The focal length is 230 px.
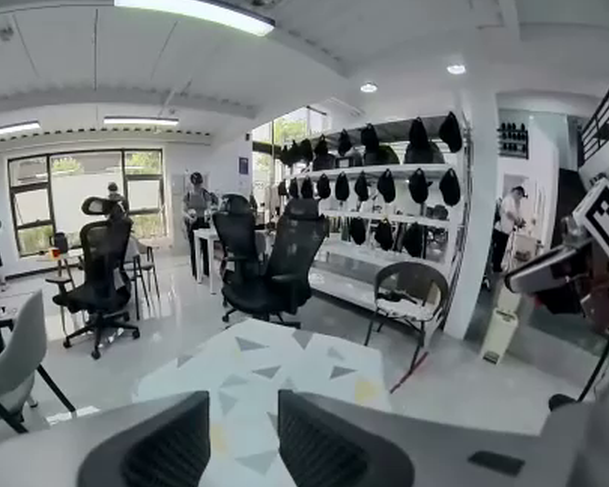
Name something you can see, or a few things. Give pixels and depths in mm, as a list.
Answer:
- tablecloth [265, 350]: 558 mm

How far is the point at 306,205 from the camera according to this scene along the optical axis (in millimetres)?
1765

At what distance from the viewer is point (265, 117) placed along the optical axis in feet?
12.451

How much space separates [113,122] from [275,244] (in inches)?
121.68

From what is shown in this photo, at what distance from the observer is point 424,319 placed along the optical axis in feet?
4.578

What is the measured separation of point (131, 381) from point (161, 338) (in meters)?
0.517

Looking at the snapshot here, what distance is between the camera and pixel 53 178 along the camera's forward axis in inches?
109.12

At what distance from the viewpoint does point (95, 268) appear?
3.587 ft

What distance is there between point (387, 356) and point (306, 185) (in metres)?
1.864

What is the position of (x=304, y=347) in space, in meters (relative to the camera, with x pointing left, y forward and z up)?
(-0.010, 0.597, -0.288)

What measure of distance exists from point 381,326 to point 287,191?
71.58 inches

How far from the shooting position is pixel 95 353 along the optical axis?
1.034 meters

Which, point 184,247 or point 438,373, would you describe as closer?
point 438,373

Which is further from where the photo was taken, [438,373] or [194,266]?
[194,266]

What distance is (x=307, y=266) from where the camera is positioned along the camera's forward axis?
5.250ft

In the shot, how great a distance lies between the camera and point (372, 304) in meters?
2.174

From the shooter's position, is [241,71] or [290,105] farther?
[290,105]

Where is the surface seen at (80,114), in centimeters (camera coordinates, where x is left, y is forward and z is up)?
(341.0, 240.5, 236.9)
